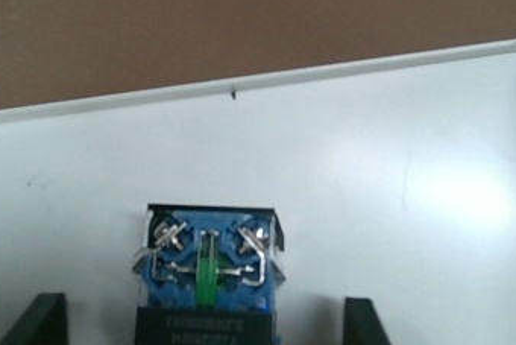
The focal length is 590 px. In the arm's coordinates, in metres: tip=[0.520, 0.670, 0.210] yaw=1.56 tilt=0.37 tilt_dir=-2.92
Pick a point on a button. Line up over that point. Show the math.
Button: at (210, 306)
Where the gripper would land: (209, 318)
Offset right in the image ≈ 0.003 m
Offset up in the image ≈ 0.005 m
Image right, in the arm's axes = (cos(yaw), sin(yaw)) = (cos(1.56), sin(1.56)) = (0.011, 1.000)
Image up, in the arm's axes = (-sin(yaw), cos(yaw)) = (-1.000, 0.011)
Move = offset right * image right + offset up * image up = 0.003 * (0.011, 1.000) + 0.005 * (-1.000, 0.011) = (-0.005, 0.003) m
Goal = tip + move = (0.520, 0.670) + (-0.005, 0.003) = (0.515, 0.673) m
Length of the move = sqrt((-0.005)^2 + 0.003^2) = 0.006 m
Already lined up (within 0.02 m)? 0.006 < 0.02, so yes
